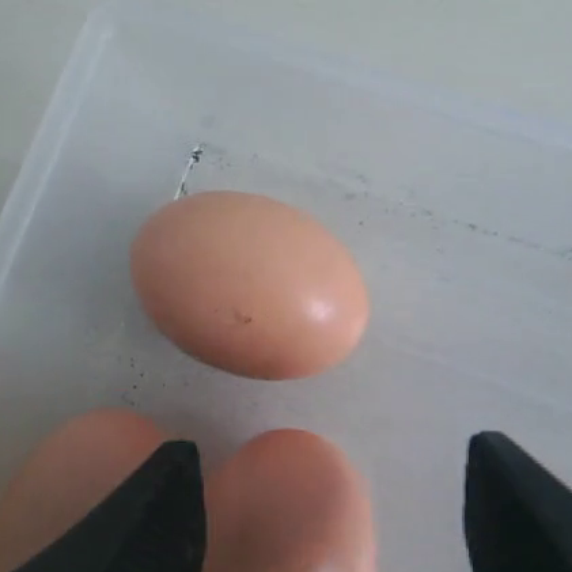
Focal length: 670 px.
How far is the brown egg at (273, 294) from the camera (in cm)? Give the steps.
Physical size ~ 5.8 cm
Endpoints: (135, 241), (364, 329)
Size in pixels = sqrt((364 - 135)**2 + (329 - 241)**2) = 245 px
Depth = focal length * physical size / size in pixels = 670 * 5.8 / 245 = 15.9 cm
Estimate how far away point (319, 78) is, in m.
0.201
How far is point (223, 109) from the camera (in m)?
0.201
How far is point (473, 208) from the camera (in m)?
0.191
